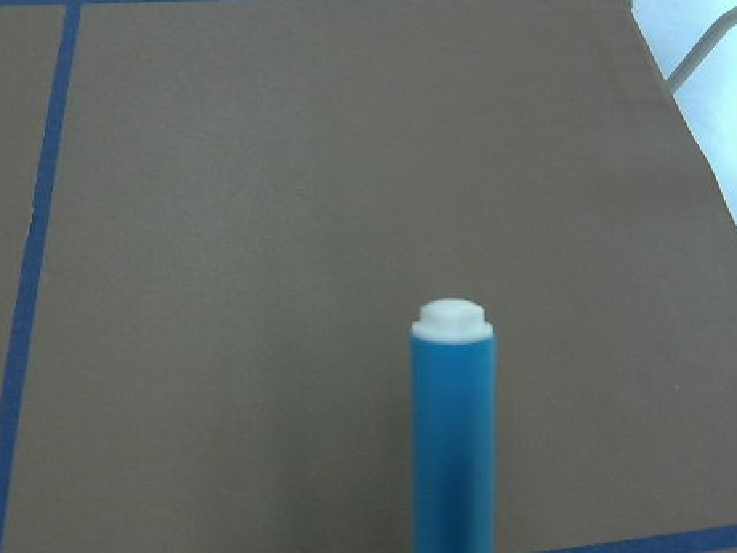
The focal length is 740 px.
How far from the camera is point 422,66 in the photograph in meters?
0.498

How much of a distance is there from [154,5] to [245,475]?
0.340 meters

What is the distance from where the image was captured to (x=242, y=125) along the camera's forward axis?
46.1 centimetres

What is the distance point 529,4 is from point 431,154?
17.2cm

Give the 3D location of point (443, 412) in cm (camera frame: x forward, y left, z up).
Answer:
(19.7, -2.0, -3.6)

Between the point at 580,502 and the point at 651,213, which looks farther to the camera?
the point at 651,213

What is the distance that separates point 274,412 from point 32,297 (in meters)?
0.142

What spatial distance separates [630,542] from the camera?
1.118 feet

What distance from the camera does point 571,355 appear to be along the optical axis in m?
0.389

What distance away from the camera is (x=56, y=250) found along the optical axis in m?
0.405

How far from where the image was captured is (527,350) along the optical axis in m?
0.390

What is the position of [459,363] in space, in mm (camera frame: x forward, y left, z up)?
(197, -24, -23)

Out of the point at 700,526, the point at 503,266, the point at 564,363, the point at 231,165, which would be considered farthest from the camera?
the point at 231,165

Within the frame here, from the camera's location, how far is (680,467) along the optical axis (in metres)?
0.360

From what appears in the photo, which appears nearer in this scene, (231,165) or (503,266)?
(503,266)

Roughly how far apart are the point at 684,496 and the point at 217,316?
0.247m

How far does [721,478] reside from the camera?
359 millimetres

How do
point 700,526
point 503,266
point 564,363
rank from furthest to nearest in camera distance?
point 503,266
point 564,363
point 700,526

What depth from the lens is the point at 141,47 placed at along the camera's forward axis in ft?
1.615

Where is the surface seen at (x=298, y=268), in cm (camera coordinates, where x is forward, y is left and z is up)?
(40.8, 3.8, 0.4)

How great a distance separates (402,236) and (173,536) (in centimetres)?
19.6

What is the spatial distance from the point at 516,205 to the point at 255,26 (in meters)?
0.224

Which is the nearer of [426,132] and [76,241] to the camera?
[76,241]
